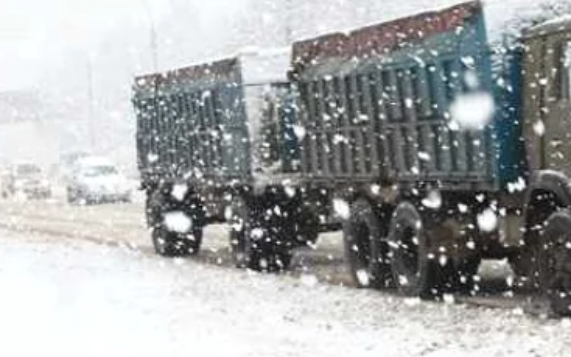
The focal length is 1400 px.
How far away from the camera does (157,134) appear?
24.1 meters

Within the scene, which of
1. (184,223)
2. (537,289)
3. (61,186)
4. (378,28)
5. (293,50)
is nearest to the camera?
(537,289)

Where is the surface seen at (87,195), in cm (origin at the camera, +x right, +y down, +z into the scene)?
(-635, 55, 4580)

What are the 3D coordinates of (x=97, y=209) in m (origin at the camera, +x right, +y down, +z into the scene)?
(-5.39, 0.90, 40.80)

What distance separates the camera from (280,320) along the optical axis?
13400 mm

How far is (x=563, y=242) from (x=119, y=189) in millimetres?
34888

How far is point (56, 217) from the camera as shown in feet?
121

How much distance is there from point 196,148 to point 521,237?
9839 millimetres

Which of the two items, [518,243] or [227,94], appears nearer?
[518,243]

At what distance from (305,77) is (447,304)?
4.58m

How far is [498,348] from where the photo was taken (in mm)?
10871

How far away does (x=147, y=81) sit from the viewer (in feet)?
81.2

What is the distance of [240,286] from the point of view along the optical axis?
17.2m

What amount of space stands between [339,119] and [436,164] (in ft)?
9.03

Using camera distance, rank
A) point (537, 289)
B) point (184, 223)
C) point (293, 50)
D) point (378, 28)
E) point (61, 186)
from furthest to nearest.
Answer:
1. point (61, 186)
2. point (184, 223)
3. point (293, 50)
4. point (378, 28)
5. point (537, 289)

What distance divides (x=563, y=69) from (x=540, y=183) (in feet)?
3.33

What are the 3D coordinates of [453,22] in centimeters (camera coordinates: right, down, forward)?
(160, -148, 1330)

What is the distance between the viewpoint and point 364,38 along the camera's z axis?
616 inches

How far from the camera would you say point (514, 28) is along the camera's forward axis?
12780mm

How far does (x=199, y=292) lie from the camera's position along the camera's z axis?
54.0 ft

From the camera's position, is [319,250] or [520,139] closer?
[520,139]

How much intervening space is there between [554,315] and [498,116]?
1891 millimetres

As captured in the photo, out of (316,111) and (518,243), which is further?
(316,111)
